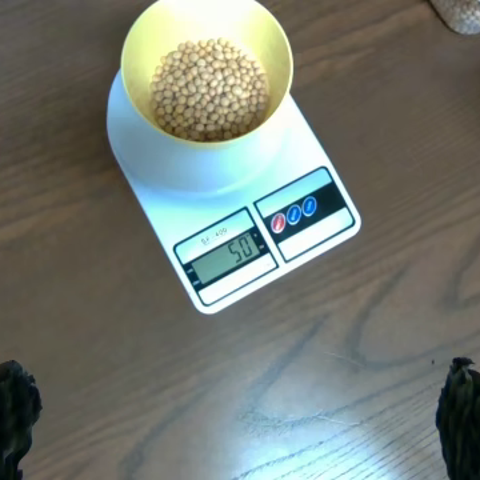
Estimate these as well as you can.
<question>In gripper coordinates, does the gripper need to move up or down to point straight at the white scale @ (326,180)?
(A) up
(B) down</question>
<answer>(B)</answer>
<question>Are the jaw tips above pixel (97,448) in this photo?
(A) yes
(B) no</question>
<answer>(A)</answer>
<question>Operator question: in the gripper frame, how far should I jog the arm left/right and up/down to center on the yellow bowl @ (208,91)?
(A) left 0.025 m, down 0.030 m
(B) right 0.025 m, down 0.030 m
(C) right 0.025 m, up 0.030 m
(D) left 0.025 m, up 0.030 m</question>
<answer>(D)</answer>
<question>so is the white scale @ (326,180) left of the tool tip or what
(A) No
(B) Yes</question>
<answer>(A)</answer>
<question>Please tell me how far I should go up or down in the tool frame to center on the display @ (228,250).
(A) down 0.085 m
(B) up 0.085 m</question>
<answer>(A)</answer>
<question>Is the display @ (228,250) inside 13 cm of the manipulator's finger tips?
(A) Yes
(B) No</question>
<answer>(B)</answer>
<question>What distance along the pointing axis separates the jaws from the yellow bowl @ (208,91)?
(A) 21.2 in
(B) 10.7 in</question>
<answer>(B)</answer>
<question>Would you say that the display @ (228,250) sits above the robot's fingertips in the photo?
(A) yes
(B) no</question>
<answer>(A)</answer>
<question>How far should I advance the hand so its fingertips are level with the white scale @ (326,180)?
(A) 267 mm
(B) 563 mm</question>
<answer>(A)</answer>
